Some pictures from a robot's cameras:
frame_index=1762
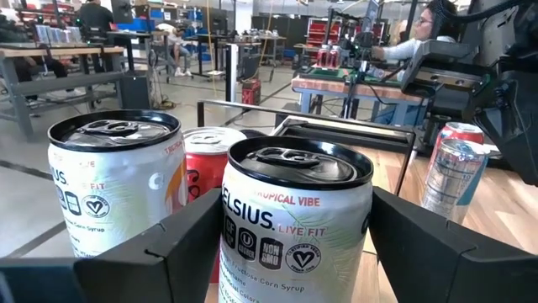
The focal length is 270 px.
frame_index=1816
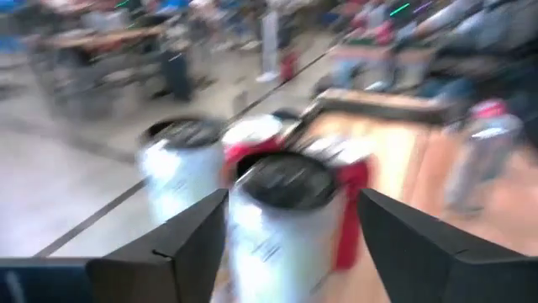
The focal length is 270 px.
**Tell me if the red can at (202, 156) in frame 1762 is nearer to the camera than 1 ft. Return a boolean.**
true

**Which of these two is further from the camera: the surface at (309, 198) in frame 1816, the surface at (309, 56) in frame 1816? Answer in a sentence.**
Out of the surface at (309, 198) in frame 1816 and the surface at (309, 56) in frame 1816, the one further from the camera is the surface at (309, 56) in frame 1816.

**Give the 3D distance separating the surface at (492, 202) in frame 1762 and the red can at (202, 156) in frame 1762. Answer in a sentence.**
Taking depth into account, the surface at (492, 202) in frame 1762 and the red can at (202, 156) in frame 1762 are 1.7 ft apart.

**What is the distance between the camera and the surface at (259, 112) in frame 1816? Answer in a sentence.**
The distance between the camera and the surface at (259, 112) in frame 1816 comes out to 10.2 ft.

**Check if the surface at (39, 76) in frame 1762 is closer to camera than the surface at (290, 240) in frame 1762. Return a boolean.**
false

